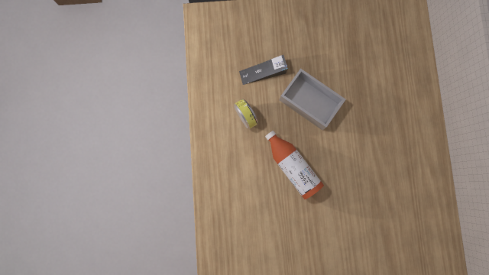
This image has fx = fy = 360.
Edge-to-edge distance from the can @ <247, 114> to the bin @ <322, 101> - 9 cm
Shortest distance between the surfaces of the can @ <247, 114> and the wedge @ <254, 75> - 6 cm
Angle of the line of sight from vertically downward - 8 degrees
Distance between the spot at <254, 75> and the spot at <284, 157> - 27 cm
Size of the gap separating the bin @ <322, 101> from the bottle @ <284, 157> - 9 cm
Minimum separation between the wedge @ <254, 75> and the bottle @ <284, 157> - 16 cm
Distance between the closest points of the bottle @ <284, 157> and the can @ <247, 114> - 4 cm
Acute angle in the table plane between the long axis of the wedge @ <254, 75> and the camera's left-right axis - 15 degrees
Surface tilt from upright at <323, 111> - 90 degrees
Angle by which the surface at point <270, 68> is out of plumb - 71 degrees
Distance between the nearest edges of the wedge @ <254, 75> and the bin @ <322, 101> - 3 cm
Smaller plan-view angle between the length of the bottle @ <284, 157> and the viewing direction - 37 degrees
